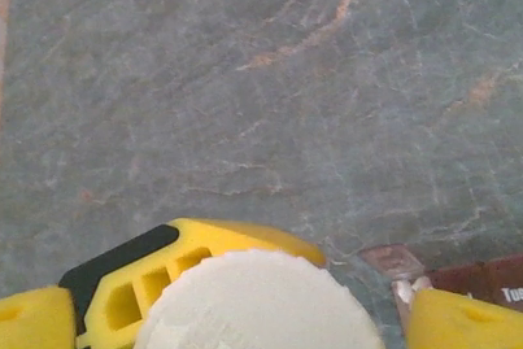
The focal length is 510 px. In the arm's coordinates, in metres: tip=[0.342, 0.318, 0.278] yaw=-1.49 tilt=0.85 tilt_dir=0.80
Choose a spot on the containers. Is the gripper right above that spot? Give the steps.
Containers: pixel (508, 283)
Spot straight below the gripper: (242, 313)
Gap right in the image: about 0.004 m
Gap up in the image: about -0.025 m, ignoring height (the point only appears above the landing spot because of the viewpoint)
Image right, in the arm's axes = (cos(yaw), sin(yaw)) = (cos(-1.49), sin(-1.49)) = (0.081, -0.997)
Image up, in the arm's axes = (-sin(yaw), cos(yaw)) = (0.997, 0.081)
Move = gap right * image right + gap up * image up = 0.004 * (0.081, -0.997) + (-0.025) * (0.997, 0.081) = (-0.025, -0.006) m
Goal = tip + move = (0.342, 0.318) + (-0.025, -0.006) = (0.317, 0.312) m
Distance to move = sqrt((-0.025)^2 + (-0.006)^2) = 0.026 m
Lined up (within 0.02 m)? 0.026 >= 0.02, so no
